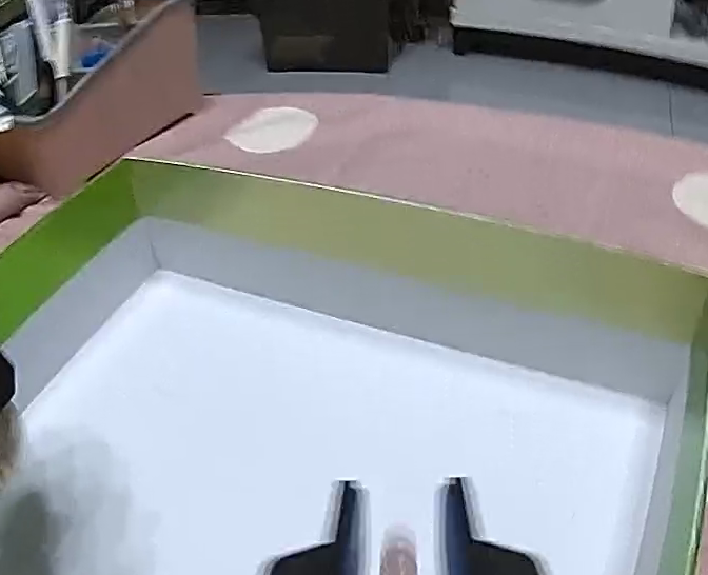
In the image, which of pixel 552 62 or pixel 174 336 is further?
pixel 552 62

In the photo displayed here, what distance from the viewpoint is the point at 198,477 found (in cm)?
24.5

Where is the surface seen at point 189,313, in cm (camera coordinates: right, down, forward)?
(-8.3, 1.2, 32.1)

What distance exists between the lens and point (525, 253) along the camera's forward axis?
0.780 ft

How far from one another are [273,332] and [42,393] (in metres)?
0.12

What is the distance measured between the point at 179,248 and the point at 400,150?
0.18 meters

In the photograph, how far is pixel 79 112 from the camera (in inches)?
16.52

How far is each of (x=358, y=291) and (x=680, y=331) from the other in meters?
0.14

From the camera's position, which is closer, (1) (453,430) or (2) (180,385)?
(1) (453,430)

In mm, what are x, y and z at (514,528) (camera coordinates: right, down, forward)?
(57, 86, 216)

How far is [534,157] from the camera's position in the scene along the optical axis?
1.384 feet

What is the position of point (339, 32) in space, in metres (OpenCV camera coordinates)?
(-0.047, -0.689, 1.658)

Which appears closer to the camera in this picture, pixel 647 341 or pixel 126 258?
pixel 647 341

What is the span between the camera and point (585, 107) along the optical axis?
4.901 ft

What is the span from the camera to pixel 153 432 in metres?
0.26

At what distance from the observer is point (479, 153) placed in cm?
42.9

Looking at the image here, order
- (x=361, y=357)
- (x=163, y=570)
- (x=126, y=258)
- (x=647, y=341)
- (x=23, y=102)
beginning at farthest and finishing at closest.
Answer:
(x=23, y=102) > (x=126, y=258) > (x=361, y=357) > (x=647, y=341) > (x=163, y=570)

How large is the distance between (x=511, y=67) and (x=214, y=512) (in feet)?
5.54

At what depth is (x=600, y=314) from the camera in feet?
0.78

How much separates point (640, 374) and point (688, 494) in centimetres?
9.8

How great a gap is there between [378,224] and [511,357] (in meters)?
0.08

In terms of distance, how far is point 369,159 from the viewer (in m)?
0.43

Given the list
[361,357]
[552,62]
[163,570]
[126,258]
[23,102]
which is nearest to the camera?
[163,570]
